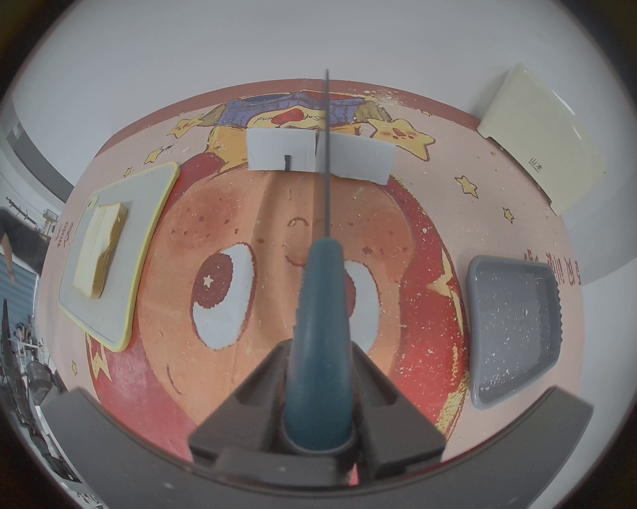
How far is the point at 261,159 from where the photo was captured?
0.12 metres

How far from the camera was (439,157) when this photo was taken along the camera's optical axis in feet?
0.50

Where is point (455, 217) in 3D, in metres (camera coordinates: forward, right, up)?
(0.124, 0.119, 0.032)

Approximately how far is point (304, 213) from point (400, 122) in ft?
0.63

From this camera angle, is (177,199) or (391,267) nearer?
(391,267)

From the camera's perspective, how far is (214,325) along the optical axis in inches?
3.73

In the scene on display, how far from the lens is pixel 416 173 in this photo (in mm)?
141

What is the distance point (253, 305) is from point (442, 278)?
128mm

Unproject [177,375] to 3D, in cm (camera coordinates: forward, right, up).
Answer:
(8.1, -9.5, -8.2)

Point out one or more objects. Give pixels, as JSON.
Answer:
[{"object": "knife", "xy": [322, 312]}, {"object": "grey plate", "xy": [514, 324]}]

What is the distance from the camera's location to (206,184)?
135mm

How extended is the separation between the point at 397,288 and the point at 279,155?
0.424 ft

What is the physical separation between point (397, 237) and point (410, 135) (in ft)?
0.49

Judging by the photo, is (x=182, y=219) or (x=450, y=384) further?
(x=182, y=219)

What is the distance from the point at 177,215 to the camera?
12.5 cm

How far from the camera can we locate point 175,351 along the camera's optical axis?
0.286ft

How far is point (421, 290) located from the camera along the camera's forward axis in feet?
0.34
